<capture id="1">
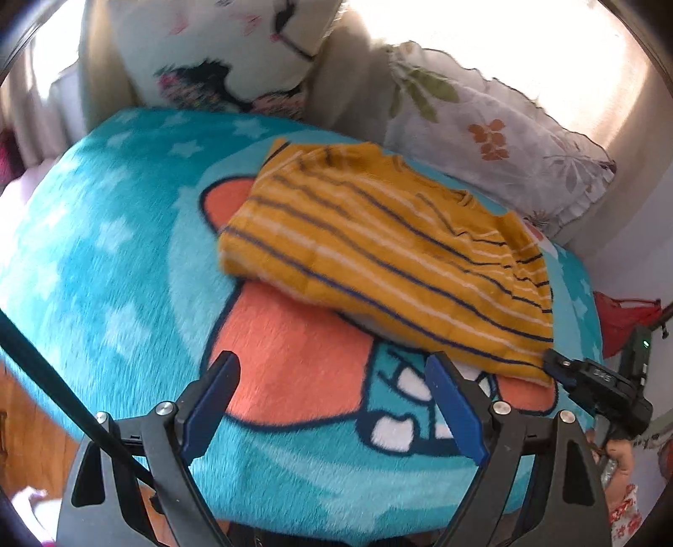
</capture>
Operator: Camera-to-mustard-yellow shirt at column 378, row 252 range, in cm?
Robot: From the viewpoint of this photo, the mustard-yellow shirt at column 378, row 252 is 22.3 centimeters away.
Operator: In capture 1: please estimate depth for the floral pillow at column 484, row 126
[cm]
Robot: The image puts the floral pillow at column 484, row 126 at a depth of 29.0 centimeters.
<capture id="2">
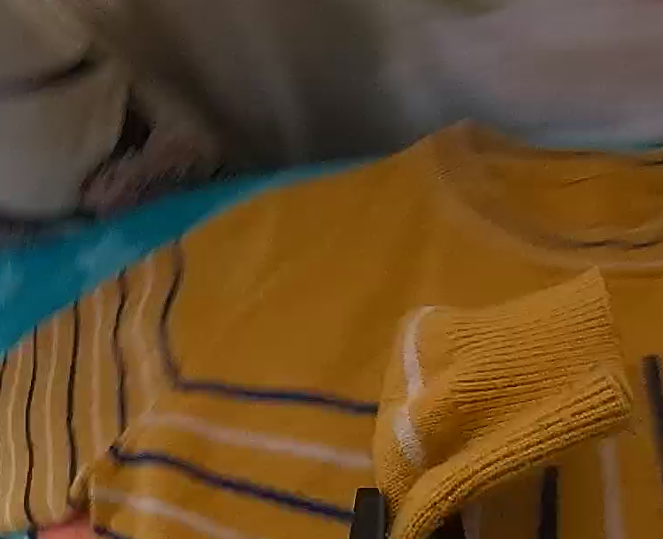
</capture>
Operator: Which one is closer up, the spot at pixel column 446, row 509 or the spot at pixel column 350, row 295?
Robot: In the depth comparison of the spot at pixel column 446, row 509 and the spot at pixel column 350, row 295, the closer one is the spot at pixel column 446, row 509.
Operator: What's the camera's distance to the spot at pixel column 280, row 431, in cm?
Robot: The spot at pixel column 280, row 431 appears at a camera distance of 21.7 centimeters.
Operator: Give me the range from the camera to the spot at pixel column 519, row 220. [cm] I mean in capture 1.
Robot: Along the camera's viewing axis, the spot at pixel column 519, row 220 is 30.7 centimeters out.
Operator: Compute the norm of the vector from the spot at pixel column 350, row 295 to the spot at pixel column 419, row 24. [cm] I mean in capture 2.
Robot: The distance separating the spot at pixel column 350, row 295 and the spot at pixel column 419, row 24 is roughly 13.2 centimeters.
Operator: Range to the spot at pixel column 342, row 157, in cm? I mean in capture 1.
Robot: The spot at pixel column 342, row 157 has a depth from the camera of 29.4 centimeters.
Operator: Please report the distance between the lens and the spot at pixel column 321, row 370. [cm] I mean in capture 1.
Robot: The spot at pixel column 321, row 370 appears at a camera distance of 20.2 centimeters.
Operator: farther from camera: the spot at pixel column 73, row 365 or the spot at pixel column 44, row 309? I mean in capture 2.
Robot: Of the spot at pixel column 73, row 365 and the spot at pixel column 44, row 309, the camera is farther from the spot at pixel column 44, row 309.
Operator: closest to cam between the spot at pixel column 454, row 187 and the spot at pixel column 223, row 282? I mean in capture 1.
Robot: Between the spot at pixel column 454, row 187 and the spot at pixel column 223, row 282, the lens is nearest to the spot at pixel column 223, row 282.
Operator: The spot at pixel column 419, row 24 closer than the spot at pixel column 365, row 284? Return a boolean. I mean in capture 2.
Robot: true
